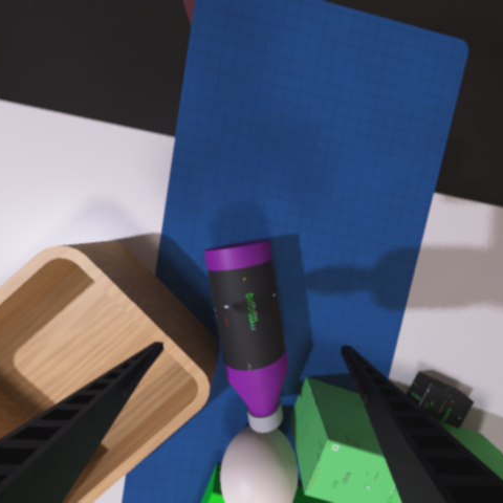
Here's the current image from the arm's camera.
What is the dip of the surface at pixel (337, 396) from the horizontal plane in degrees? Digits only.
90

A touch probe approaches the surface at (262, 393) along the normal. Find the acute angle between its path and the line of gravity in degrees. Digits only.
24

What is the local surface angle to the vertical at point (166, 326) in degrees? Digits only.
1

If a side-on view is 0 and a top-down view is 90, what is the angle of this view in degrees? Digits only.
84

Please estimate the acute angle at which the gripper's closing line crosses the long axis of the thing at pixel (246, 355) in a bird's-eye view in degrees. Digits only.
81

